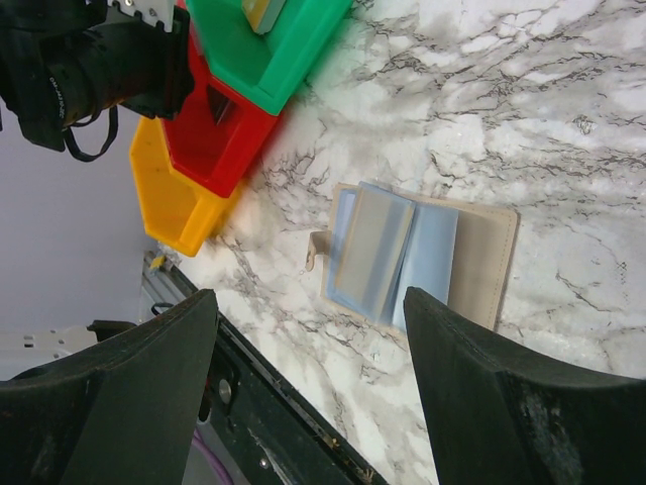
### Between the spot at (x=322, y=237) and the spot at (x=22, y=86), what's closest to the camera?
1. the spot at (x=22, y=86) 2. the spot at (x=322, y=237)
1.

### The spot at (x=543, y=191) and the spot at (x=494, y=415): distance?
1. 5 cm 2. 36 cm 3. 9 cm 4. 18 cm
4.

### Is the spot at (x=189, y=434) at less than 7 cm from the camera?
1. No 2. Yes
1.

### Please identify which of the spot at (x=494, y=415) and the spot at (x=543, y=191) is nearest the camera.
1. the spot at (x=543, y=191) 2. the spot at (x=494, y=415)
2.

